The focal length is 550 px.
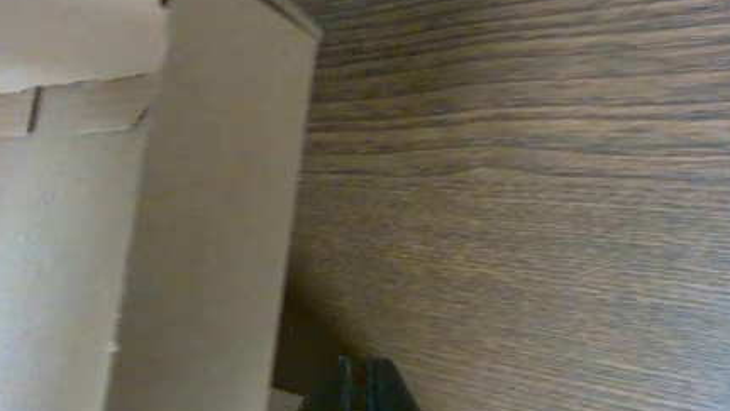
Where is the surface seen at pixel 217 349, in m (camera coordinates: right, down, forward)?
(-0.028, 0.027, 0.106)

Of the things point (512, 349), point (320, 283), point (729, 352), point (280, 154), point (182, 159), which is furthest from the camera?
point (320, 283)

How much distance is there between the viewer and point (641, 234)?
14.0 cm

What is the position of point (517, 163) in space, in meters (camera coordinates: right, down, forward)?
(0.042, -0.012, 0.153)

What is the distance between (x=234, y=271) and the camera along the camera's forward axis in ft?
0.35

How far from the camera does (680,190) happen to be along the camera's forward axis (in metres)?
0.13

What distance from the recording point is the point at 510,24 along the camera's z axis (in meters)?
0.14

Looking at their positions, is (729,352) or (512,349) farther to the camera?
(512,349)

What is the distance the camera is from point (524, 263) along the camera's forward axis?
158mm

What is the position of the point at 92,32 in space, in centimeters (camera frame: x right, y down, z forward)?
(-6.0, -3.8, 11.8)

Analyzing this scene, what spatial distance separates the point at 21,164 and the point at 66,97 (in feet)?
0.10

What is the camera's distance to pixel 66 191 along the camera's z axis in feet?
0.50

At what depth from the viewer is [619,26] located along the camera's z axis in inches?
5.19

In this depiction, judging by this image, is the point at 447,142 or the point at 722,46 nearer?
the point at 722,46

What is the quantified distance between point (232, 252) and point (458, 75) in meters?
0.09

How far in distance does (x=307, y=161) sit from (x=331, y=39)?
0.04 meters

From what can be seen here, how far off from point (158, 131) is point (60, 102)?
0.292 feet

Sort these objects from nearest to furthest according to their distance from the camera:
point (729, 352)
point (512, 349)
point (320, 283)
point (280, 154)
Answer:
point (280, 154) → point (729, 352) → point (512, 349) → point (320, 283)

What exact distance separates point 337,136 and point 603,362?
4.10 inches

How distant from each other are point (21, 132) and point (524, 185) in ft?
0.50

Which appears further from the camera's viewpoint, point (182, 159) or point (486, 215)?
point (486, 215)

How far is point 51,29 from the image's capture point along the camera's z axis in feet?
0.39

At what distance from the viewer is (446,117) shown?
161 mm
